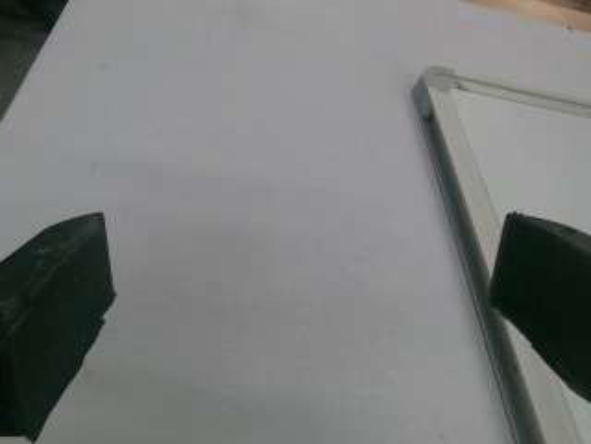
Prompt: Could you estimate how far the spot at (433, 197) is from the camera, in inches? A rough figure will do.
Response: 9 in.

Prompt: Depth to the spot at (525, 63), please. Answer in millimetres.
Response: 356 mm.

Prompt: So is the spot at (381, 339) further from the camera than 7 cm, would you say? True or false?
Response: True.

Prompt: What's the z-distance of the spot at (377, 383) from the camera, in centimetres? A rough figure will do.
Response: 16 cm.

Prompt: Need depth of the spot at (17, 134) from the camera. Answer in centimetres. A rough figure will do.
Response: 17 cm.

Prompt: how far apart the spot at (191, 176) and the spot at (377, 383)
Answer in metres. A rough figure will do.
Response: 0.12 m.

